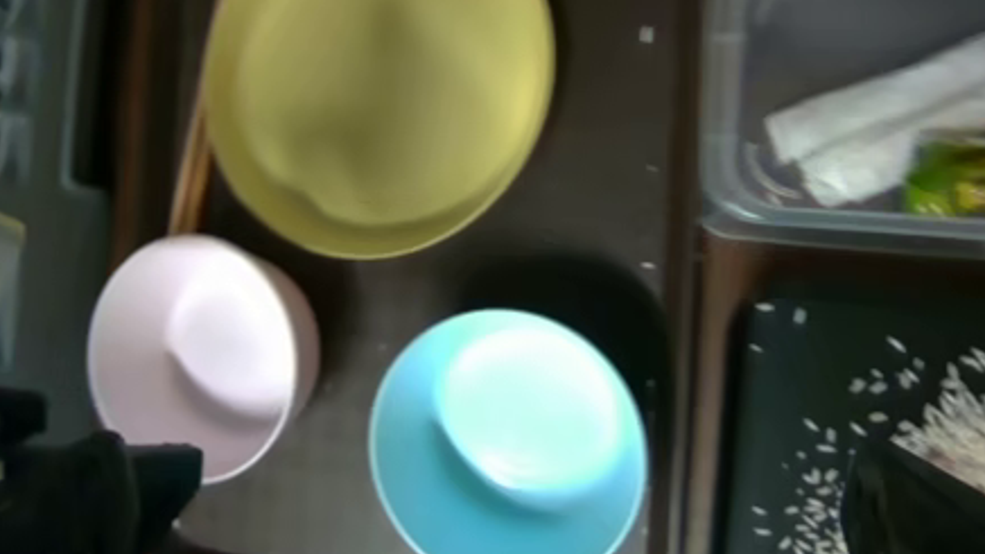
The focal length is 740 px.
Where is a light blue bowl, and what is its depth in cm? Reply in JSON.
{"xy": [513, 548], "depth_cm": 33.2}
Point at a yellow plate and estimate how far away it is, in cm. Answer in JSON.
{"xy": [382, 44], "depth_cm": 37.9}
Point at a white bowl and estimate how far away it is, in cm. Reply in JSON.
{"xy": [202, 326], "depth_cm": 40.2}
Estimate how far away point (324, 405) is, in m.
0.384
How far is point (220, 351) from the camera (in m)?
0.399
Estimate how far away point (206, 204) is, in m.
0.406
